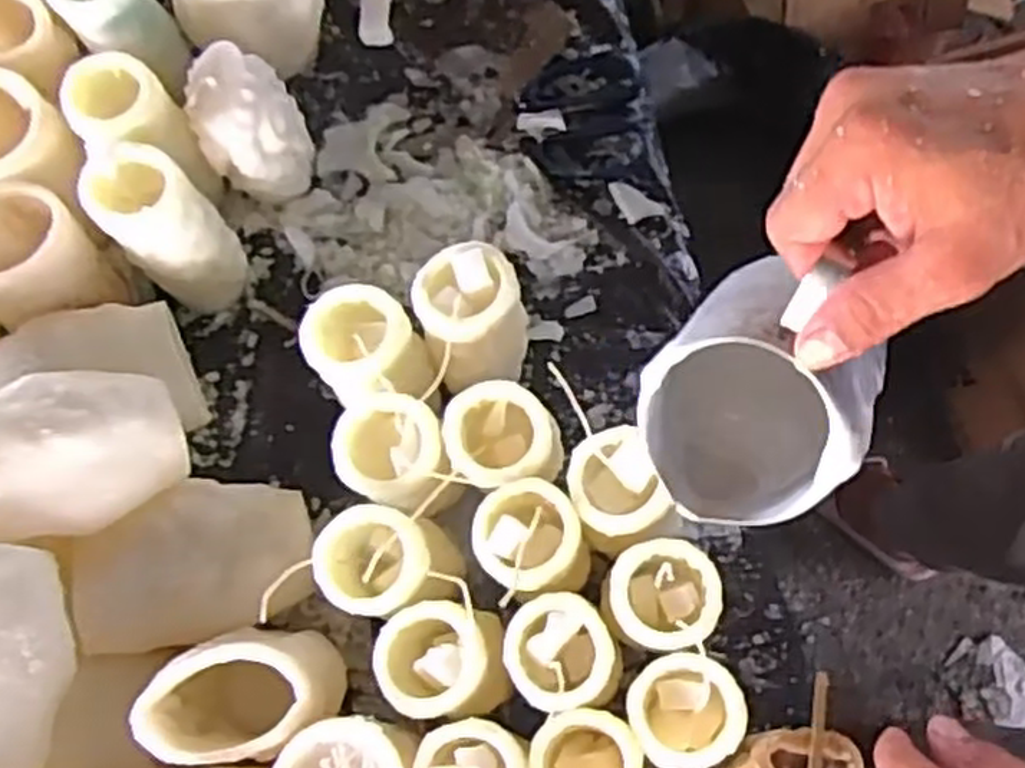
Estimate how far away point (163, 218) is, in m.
0.526
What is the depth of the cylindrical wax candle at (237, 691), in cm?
48.0
